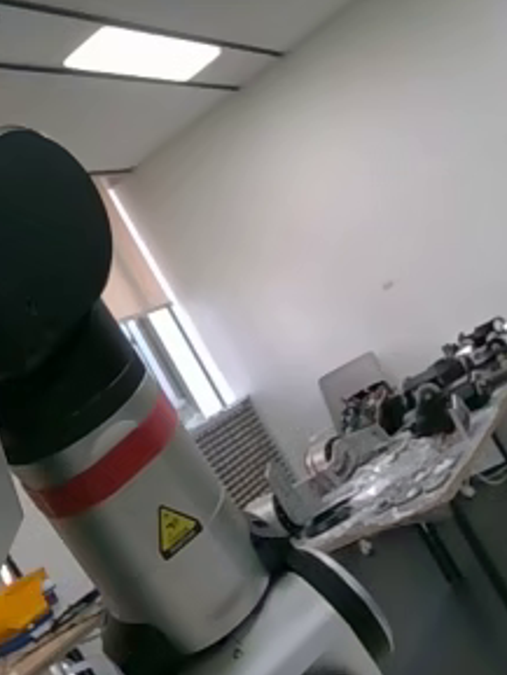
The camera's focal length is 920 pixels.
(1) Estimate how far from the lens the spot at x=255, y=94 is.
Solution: about 5152 millimetres
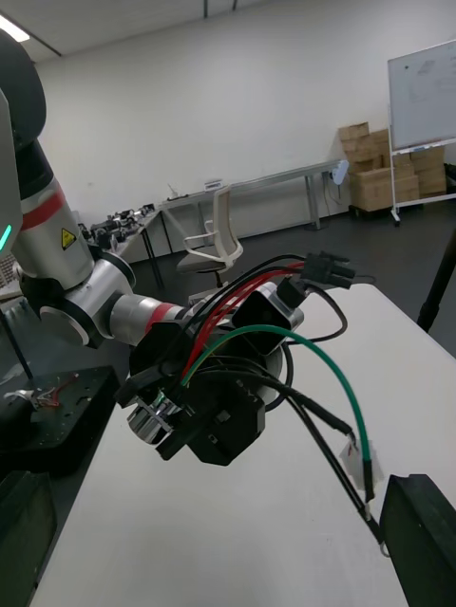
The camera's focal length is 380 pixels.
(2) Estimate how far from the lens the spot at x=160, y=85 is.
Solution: about 4249 millimetres
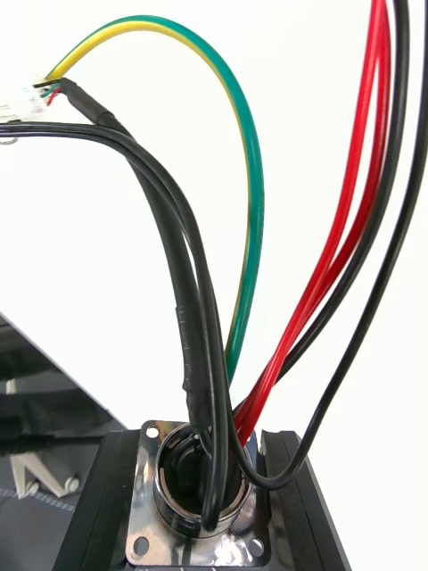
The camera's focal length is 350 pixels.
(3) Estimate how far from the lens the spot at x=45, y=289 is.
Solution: about 488 millimetres
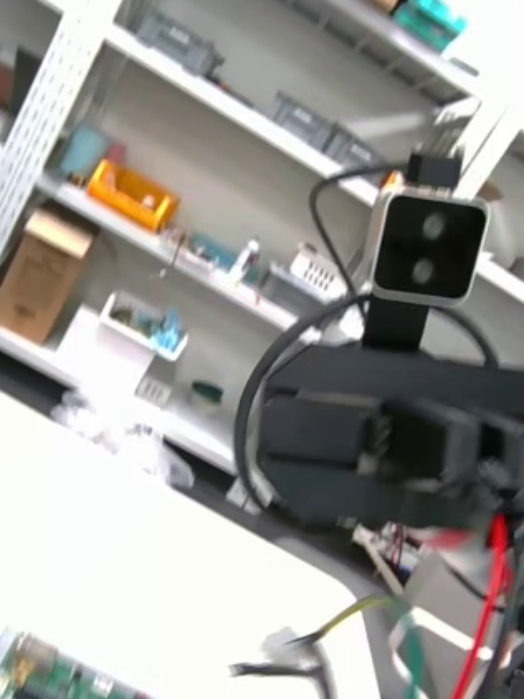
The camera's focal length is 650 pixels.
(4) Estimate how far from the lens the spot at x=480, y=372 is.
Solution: about 254 millimetres
